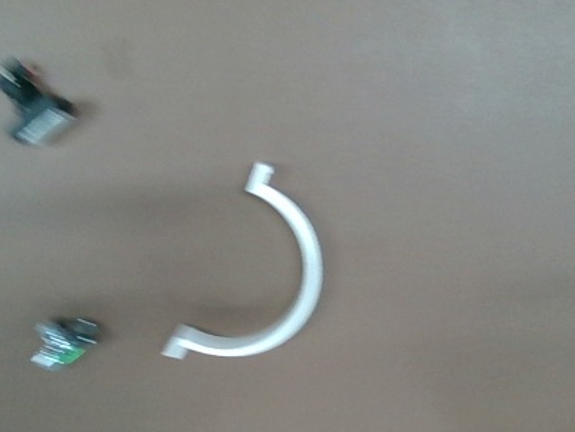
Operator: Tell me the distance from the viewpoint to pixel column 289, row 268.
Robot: Around 495 millimetres.
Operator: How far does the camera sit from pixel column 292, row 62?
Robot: 465 millimetres from the camera.
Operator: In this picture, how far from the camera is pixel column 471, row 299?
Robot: I'd estimate 495 millimetres.
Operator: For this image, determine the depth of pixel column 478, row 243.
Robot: 486 millimetres or so.
